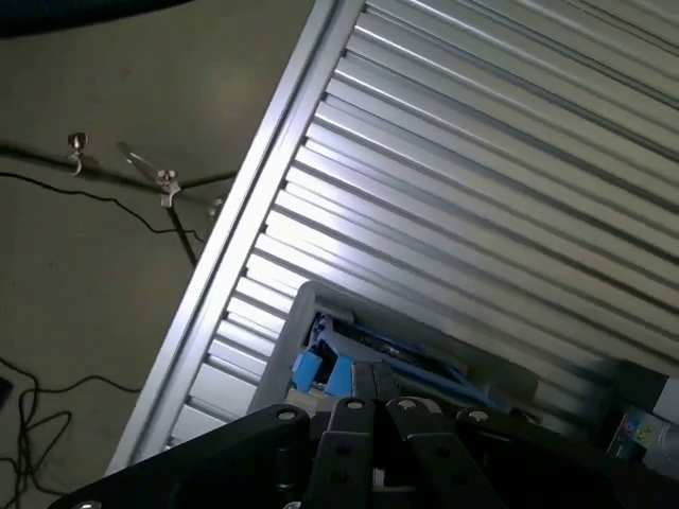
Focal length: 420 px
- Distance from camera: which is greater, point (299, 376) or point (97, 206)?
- The more distant is point (97, 206).
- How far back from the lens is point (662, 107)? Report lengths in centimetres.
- Somewhere near 34.6 cm.
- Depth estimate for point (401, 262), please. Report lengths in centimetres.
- Somewhere near 35.0 cm.
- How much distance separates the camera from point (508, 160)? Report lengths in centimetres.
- Around 34.8 cm.
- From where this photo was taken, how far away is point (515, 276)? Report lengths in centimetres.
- 35.2 cm or so.
